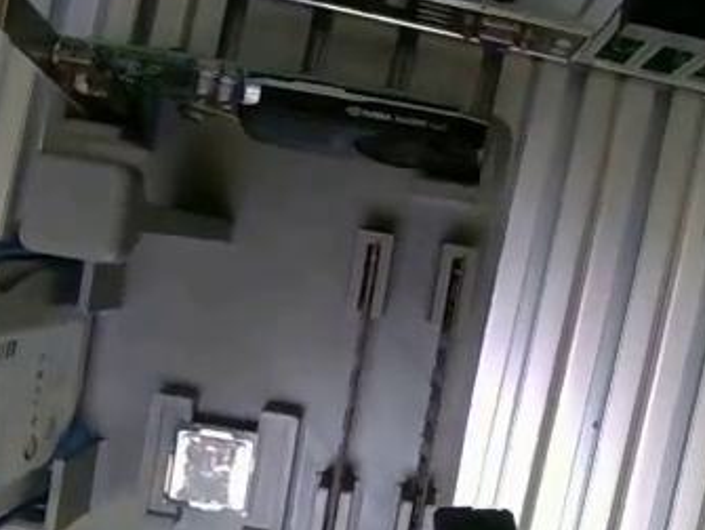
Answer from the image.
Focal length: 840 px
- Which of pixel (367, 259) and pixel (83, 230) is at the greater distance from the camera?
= pixel (367, 259)
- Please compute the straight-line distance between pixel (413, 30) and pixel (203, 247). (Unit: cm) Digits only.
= 13.5
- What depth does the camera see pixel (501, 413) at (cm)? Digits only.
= 37.3
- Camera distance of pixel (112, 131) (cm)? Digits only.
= 34.6
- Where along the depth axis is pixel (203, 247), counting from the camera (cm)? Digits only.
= 37.4
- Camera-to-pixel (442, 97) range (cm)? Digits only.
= 37.3
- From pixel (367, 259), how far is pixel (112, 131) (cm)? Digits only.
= 11.6
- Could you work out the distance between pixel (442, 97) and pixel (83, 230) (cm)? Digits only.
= 18.9
